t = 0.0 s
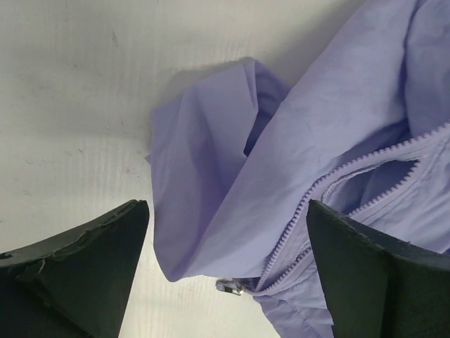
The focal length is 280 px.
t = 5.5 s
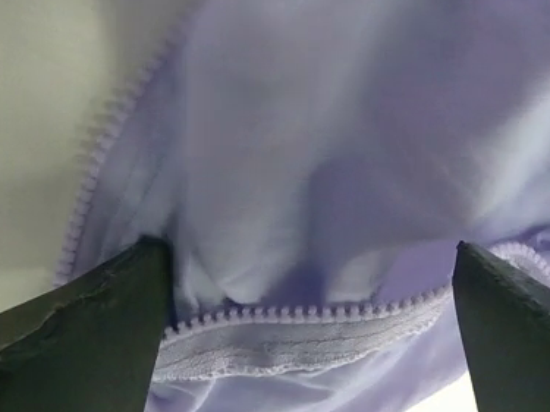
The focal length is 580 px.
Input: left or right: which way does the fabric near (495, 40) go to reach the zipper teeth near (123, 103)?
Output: left
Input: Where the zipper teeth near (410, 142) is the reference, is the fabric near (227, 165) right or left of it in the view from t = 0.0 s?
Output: left
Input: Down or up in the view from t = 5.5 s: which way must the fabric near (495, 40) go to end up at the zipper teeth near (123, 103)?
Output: down
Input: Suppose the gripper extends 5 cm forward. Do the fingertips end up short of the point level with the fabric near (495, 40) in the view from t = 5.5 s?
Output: No
